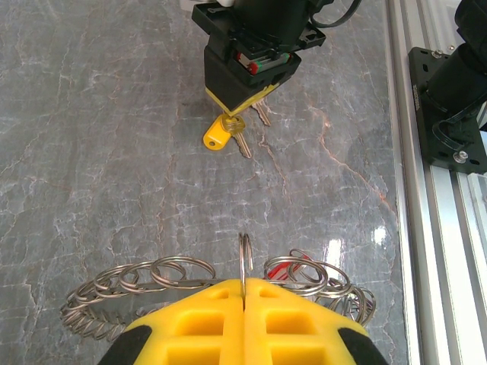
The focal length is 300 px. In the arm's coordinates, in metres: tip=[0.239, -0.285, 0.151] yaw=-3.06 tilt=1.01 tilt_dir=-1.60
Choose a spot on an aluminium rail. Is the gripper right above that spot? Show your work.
Aluminium rail: at (426, 190)
Going straight down, the gripper lands at: (214, 334)
Gap right in the image ≈ 0.212 m
Gap up in the image ≈ 0.133 m
Image right, in the arm's axes = (cos(yaw), sin(yaw)) = (cos(-3.06), sin(-3.06)) = (-0.997, -0.082)
Image up, in the arm's axes = (-sin(yaw), cos(yaw)) = (0.082, -0.997)
Move = gap right × image right + gap up × image up = 0.212 × (-0.997, -0.082) + 0.133 × (0.082, -0.997) = (-0.200, -0.150) m
New position = tip + move = (0.239, -0.285) + (-0.200, -0.150) = (0.039, -0.435) m
Distance to move = √((-0.200)² + (-0.150)²) = 0.250 m
Lined up (within 0.02 m)? 0.250 ≥ 0.02, so no
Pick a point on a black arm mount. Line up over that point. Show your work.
Black arm mount: at (456, 99)
Going straight down, the gripper lands at: (214, 334)
Gap right in the image ≈ 0.254 m
Gap up in the image ≈ 0.228 m
Image right, in the arm's axes = (cos(yaw), sin(yaw)) = (cos(-3.06), sin(-3.06)) = (-0.997, -0.082)
Image up, in the arm's axes = (-sin(yaw), cos(yaw)) = (0.082, -0.997)
Move = gap right × image right + gap up × image up = 0.254 × (-0.997, -0.082) + 0.228 × (0.082, -0.997) = (-0.235, -0.248) m
New position = tip + move = (0.239, -0.285) + (-0.235, -0.248) = (0.004, -0.533) m
Distance to move = √((-0.235)² + (-0.248)²) = 0.342 m
Lined up before the move (within 0.02 m)? 0.342 ≥ 0.02, so no
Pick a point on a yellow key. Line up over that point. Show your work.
Yellow key: at (218, 135)
Going straight down, the gripper lands at: (214, 334)
Gap right in the image ≈ -0.003 m
Gap up in the image ≈ 0.169 m
Image right, in the arm's axes = (cos(yaw), sin(yaw)) = (cos(-3.06), sin(-3.06)) = (-0.997, -0.082)
Image up, in the arm's axes = (-sin(yaw), cos(yaw)) = (0.082, -0.997)
Move = gap right × image right + gap up × image up = -0.003 × (-0.997, -0.082) + 0.169 × (0.082, -0.997) = (0.017, -0.168) m
New position = tip + move = (0.239, -0.285) + (0.017, -0.168) = (0.256, -0.453) m
Distance to move = √(0.017² + (-0.168)²) = 0.169 m
Lined up before the move (within 0.02 m)? 0.169 ≥ 0.02, so no
